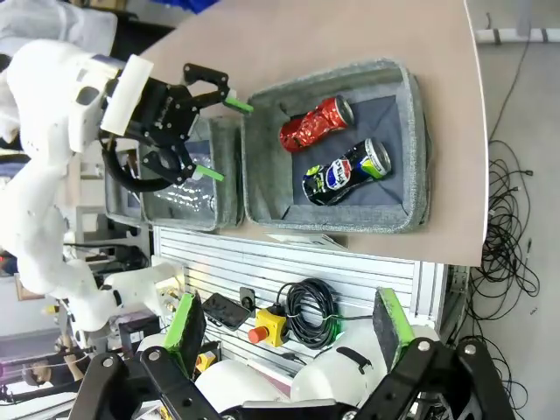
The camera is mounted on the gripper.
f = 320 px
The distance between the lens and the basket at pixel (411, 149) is 13.8 inches.
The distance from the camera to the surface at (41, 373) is 75.5 inches.
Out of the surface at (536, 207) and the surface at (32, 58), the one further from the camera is the surface at (536, 207).
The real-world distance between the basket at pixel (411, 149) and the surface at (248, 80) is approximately 16.2 inches.
